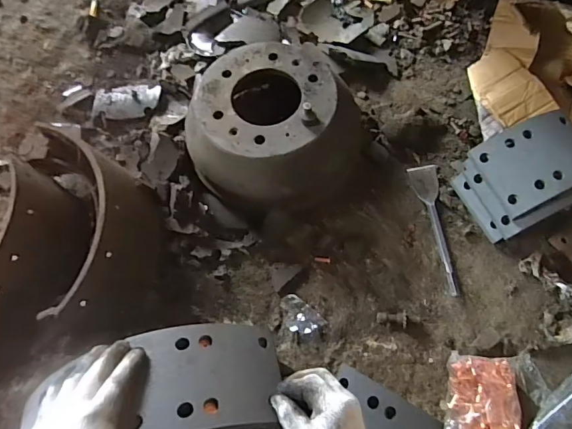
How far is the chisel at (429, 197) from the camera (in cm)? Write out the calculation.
Endpoints: (426, 165), (450, 295)
Physical size ≈ 22.0 cm
Size in pixels = √((450 - 426)² + (295 - 165)²) = 132 px
Focal length ≈ 420 px
Depth = focal length · physical size / size in pixels = 420 · 22.0 / 132 = 70.0 cm
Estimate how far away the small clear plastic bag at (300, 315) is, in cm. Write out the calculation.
Endpoints: (282, 297), (320, 340)
Physical size ≈ 8.9 cm
Size in pixels = √((320 - 282)² + (340 - 297)²) = 57 px
Depth = focal length · physical size / size in pixels = 420 · 8.9 / 57 = 65.6 cm
